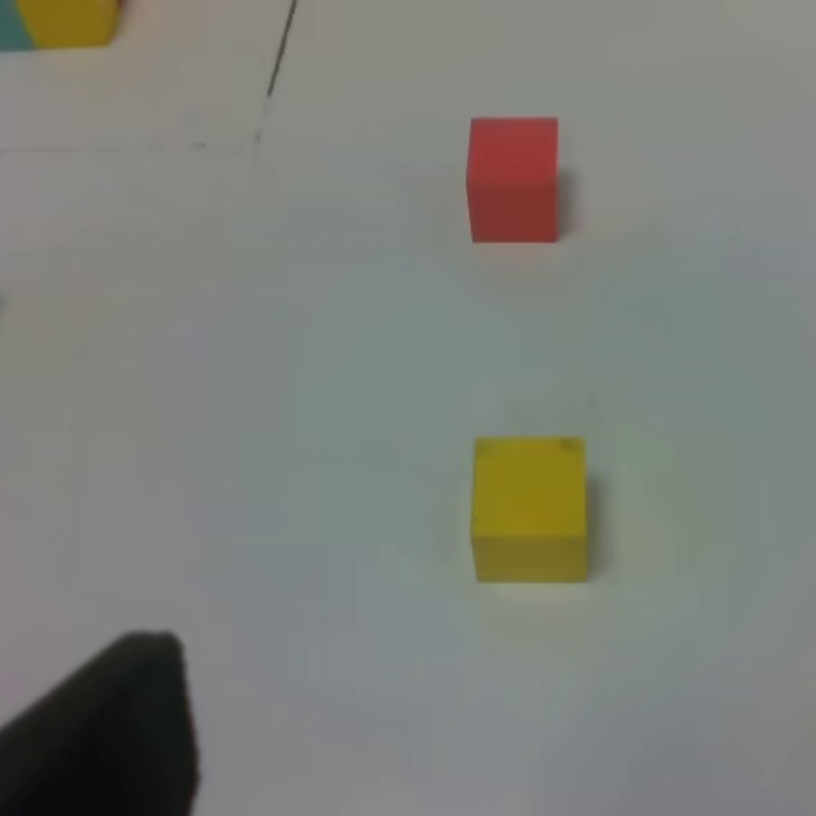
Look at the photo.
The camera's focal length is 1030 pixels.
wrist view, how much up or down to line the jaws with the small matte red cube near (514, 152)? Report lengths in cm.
up 0.2 centimeters
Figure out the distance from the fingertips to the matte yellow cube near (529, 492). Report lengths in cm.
~23.7 centimeters
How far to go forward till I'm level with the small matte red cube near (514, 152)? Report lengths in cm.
~36.5 centimeters
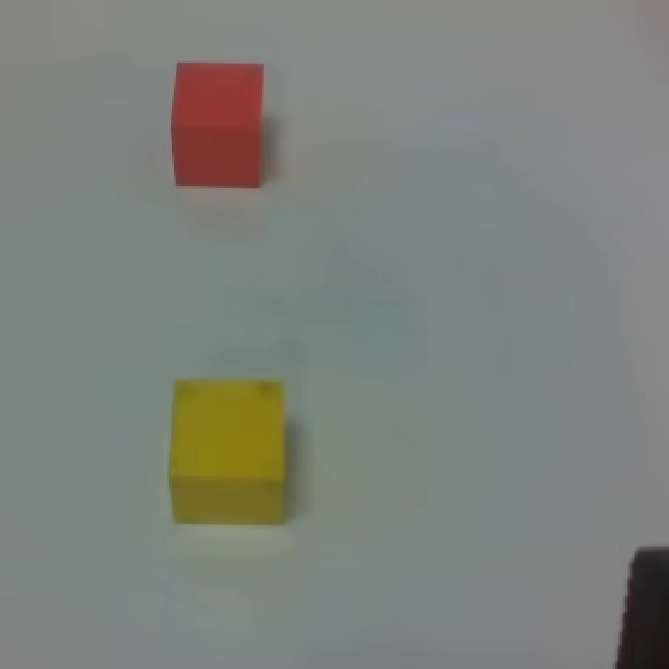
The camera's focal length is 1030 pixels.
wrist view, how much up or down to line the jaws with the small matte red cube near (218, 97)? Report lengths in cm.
up 0.2 centimeters
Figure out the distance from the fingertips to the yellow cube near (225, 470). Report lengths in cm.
~22.9 centimeters
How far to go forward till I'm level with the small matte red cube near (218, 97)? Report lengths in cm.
~36.5 centimeters
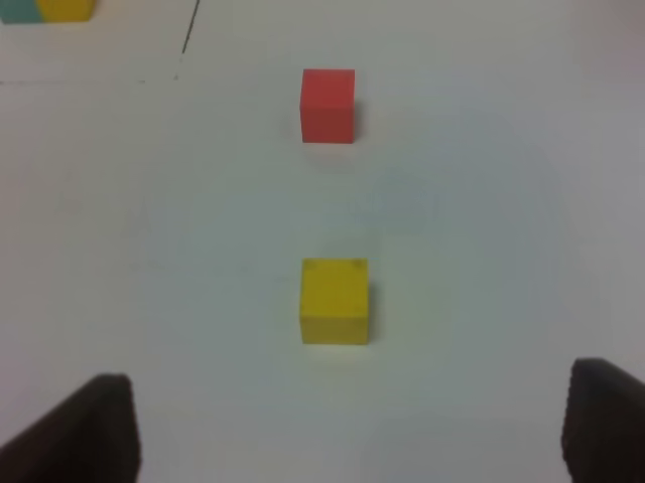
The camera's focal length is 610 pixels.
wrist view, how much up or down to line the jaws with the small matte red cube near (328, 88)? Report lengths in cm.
up 0.3 centimeters
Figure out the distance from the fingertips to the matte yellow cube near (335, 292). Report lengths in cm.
~23.6 centimeters
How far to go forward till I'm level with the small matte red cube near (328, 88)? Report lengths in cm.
~36.6 centimeters
